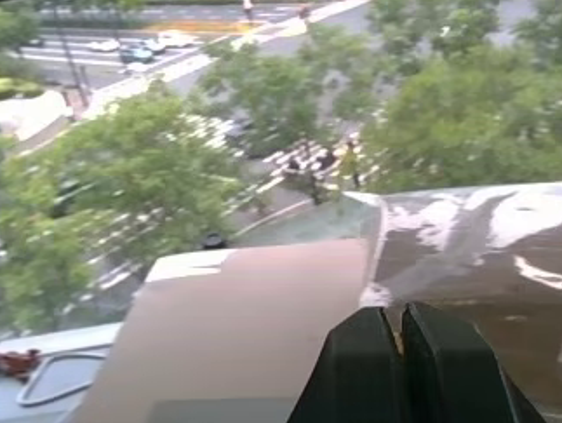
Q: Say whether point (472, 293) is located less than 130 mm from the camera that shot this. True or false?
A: False.
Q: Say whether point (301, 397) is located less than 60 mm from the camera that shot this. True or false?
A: False.
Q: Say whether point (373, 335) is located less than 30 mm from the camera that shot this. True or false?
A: False.
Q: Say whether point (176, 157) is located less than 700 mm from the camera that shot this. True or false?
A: False.
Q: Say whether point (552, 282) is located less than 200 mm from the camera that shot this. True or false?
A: False.
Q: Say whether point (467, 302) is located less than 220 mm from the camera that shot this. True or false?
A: False.
